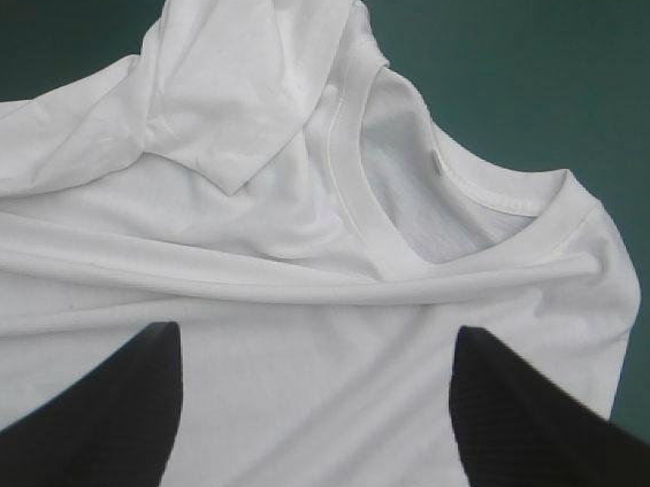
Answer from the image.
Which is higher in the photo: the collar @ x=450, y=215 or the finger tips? the collar @ x=450, y=215
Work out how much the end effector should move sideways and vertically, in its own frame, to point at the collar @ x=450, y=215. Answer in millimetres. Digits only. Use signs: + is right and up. 81, -47
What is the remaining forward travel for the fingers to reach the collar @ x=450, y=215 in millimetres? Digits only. 215
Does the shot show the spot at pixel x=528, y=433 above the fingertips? no
